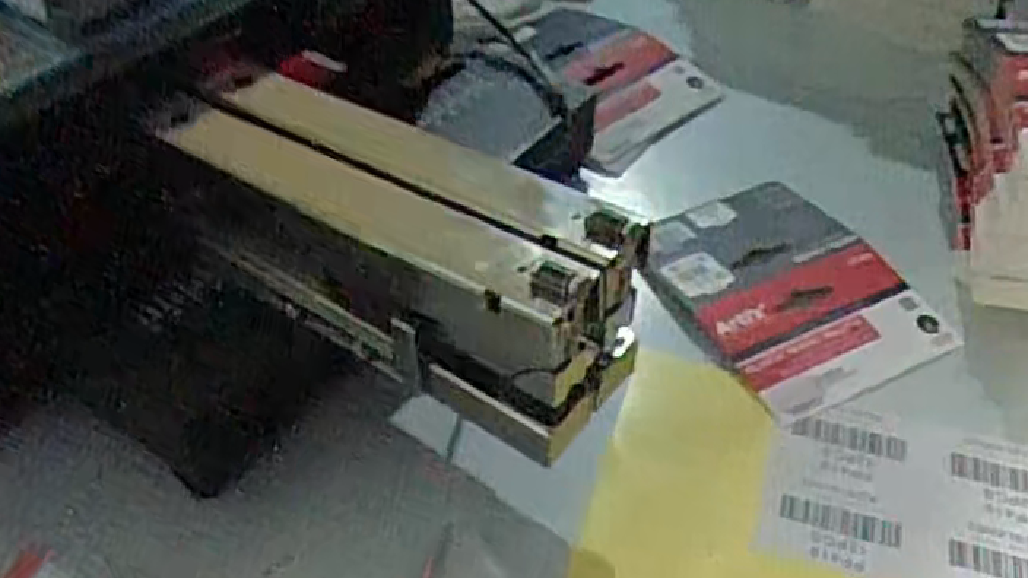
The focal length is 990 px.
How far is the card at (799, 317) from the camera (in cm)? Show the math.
Endpoints: (651, 224), (959, 344)
Physical size ≈ 15.1 cm
Apparent size = √((959 − 651)² + (344 − 224)²) = 331 px
Distance = focal length × physical size / apparent size = 990 × 15.1 / 331 = 45.2 cm
